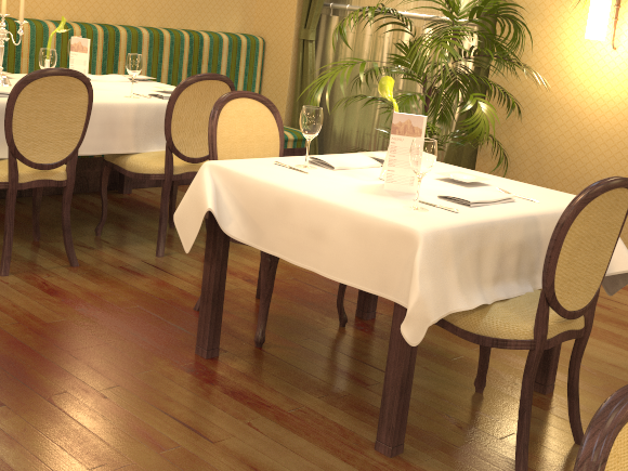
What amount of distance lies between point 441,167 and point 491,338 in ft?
3.64

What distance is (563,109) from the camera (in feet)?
19.5

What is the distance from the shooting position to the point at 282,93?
7.67 meters

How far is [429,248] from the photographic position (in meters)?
2.84

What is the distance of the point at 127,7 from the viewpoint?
692 cm

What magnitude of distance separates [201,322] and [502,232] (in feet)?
3.97

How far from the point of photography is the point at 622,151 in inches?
225

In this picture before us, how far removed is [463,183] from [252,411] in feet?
3.85

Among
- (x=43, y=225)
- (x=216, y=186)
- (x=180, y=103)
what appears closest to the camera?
(x=216, y=186)

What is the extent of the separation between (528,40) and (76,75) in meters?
3.07

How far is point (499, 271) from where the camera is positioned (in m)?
3.16

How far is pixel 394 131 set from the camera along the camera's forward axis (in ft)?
10.8

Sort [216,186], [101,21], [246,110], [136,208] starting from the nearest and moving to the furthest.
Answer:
[216,186] < [246,110] < [136,208] < [101,21]

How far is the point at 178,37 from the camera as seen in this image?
23.3 ft

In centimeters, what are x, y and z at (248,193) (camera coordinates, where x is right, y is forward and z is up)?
(-23, 333, 15)

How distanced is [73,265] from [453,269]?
2.26m

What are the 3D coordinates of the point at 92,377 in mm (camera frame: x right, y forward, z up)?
(-775, 3390, -495)

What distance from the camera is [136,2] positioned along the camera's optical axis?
6.97 metres

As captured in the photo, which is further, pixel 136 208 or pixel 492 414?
pixel 136 208

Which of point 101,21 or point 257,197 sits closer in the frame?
point 257,197

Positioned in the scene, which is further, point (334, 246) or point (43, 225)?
point (43, 225)

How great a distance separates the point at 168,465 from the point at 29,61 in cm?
414

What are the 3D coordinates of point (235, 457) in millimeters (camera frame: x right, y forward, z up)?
(-238, 2947, -669)
